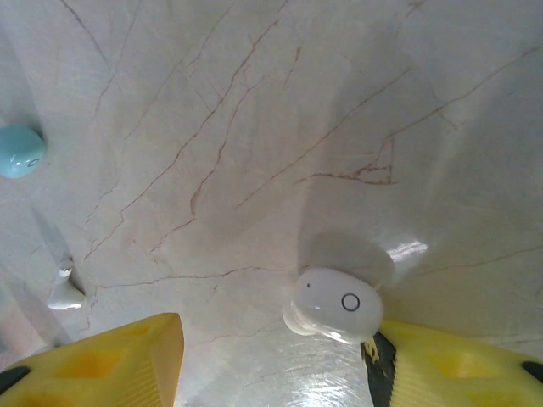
Going to the pale blue earbud seen at (19, 151) after the loose white earbud seen at (335, 305), would the gripper head left or right?
Answer:
Left.
If every pixel's x is replaced by the image width minus x, which side of the loose white earbud seen at (335, 305) does the pale blue earbud seen at (19, 151) land on, left or right?
Answer:
Right.
